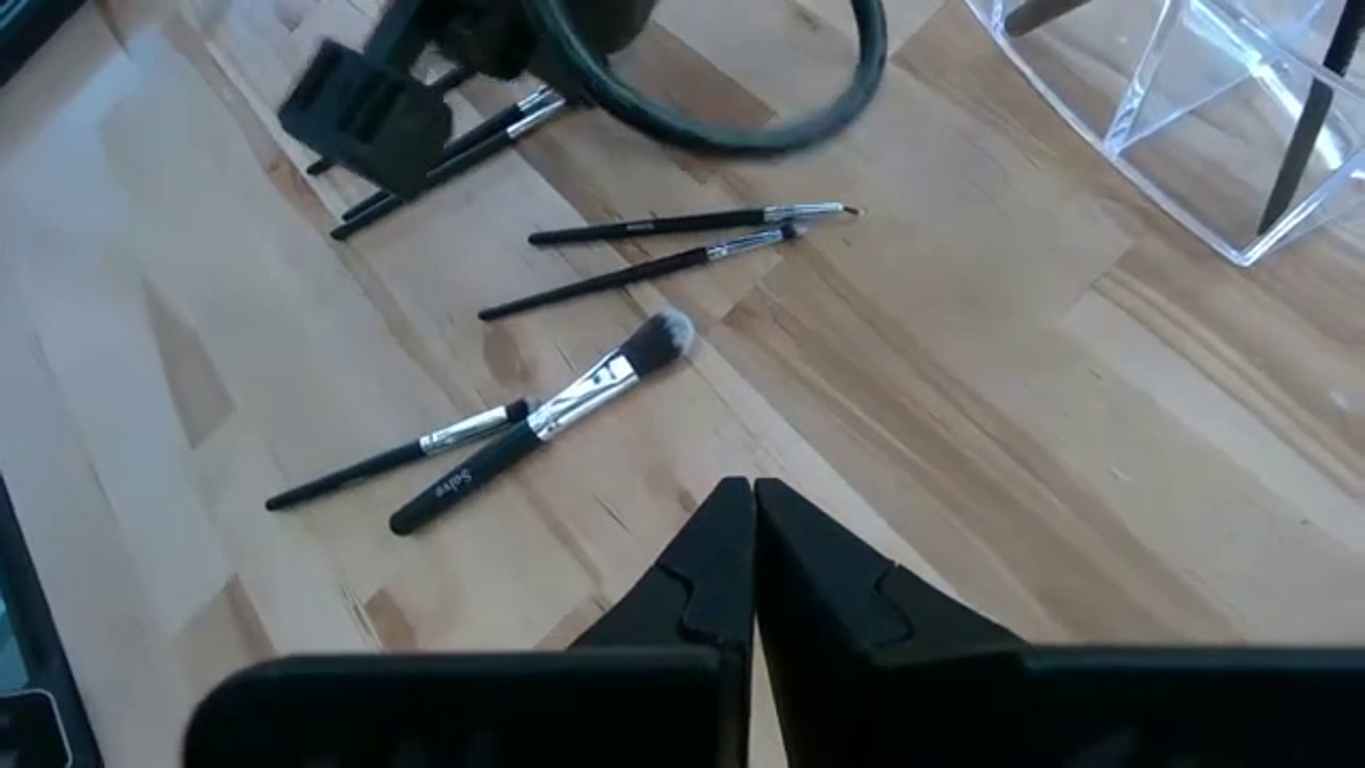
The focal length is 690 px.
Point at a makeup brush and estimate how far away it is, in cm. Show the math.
Pixel: (655, 344)
Edge pixels: (390, 521), (690, 321)
Span in the image = √((690 − 390)² + (521 − 321)²) = 361 px
Actual span ≈ 14.5 cm
Distance from the camera = focal length × actual span / span in the image = 690 × 14.5 / 361 = 27.7 cm
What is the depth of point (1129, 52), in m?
0.250
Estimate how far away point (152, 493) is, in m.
0.331
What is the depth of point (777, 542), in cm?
8.5
